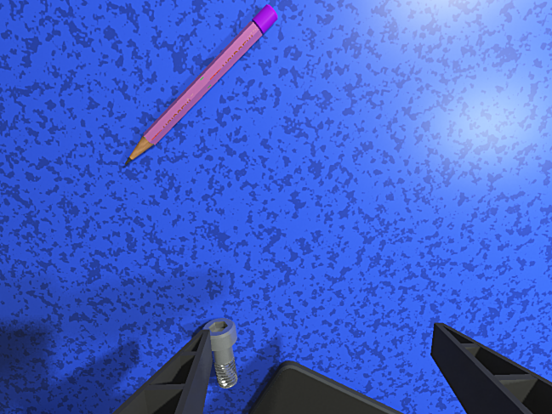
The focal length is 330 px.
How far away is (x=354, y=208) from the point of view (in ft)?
0.758

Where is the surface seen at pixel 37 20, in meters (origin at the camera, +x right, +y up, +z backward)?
(-0.145, 0.113, -0.199)

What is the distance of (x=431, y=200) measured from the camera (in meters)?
0.230

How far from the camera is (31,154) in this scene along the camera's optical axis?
8.59 inches

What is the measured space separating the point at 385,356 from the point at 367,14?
0.244 metres

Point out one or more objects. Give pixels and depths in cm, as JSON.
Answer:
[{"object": "pencil", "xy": [206, 79], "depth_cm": 20.0}, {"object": "bolt", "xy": [223, 350], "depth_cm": 23.5}, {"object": "phone", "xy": [327, 411], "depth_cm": 26.4}]

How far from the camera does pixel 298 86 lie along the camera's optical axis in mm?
210

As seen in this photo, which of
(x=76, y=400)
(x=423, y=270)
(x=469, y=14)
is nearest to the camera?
(x=469, y=14)

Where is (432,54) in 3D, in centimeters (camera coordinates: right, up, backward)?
(9.6, 9.3, -20.7)

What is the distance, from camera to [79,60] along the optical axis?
0.671 feet

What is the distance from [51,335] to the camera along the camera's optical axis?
0.830 ft

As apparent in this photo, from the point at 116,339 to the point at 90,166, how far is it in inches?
5.38

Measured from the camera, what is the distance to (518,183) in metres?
0.228

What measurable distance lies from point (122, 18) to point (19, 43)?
68 mm

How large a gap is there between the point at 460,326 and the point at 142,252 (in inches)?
9.69

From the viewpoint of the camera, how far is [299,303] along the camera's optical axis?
0.817 feet

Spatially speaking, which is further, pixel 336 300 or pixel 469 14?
pixel 336 300

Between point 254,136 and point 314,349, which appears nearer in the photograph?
point 254,136
